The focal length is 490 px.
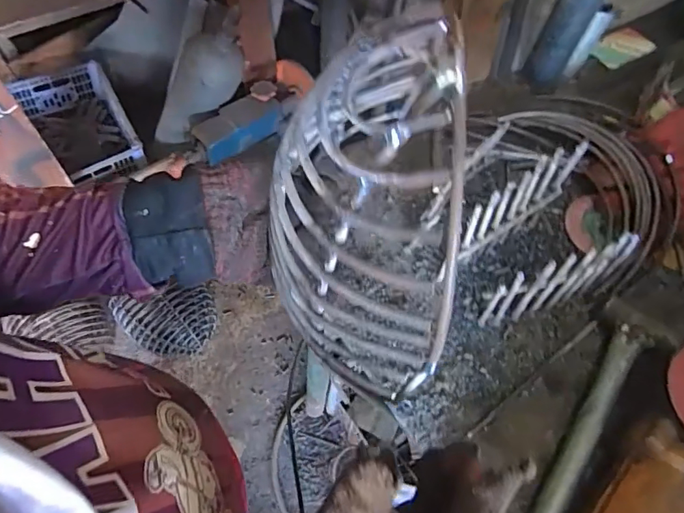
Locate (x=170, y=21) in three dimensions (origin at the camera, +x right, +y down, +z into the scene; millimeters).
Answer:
(-586, -797, 1653)

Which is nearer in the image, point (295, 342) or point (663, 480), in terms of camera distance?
point (663, 480)

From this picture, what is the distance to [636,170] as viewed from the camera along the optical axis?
21.84 inches

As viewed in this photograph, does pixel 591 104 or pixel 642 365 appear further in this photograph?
pixel 591 104

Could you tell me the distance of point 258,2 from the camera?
116.6cm

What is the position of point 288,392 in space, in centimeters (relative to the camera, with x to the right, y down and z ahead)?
(-14.6, 36.6, 132.8)

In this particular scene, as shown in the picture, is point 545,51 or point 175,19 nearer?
point 545,51

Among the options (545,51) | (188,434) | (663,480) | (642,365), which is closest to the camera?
(188,434)

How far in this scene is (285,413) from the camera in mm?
1304

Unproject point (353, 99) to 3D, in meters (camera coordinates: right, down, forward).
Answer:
(0.006, -0.080, 0.252)

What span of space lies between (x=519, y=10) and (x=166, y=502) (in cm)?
127.7

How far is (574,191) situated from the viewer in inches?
23.88

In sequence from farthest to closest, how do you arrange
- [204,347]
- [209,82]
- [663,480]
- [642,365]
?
[204,347] → [209,82] → [642,365] → [663,480]

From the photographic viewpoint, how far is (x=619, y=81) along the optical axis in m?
0.715

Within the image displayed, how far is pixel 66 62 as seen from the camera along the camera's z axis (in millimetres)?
1711

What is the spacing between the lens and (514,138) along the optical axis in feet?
2.012

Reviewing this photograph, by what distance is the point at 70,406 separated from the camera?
0.282 meters

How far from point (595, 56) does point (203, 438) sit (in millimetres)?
716

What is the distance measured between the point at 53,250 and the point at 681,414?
18.68 inches

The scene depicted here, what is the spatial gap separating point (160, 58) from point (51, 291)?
1.663 m

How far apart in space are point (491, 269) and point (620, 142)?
0.217m

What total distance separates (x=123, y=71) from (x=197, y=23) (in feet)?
2.206

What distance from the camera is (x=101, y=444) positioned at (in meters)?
0.281
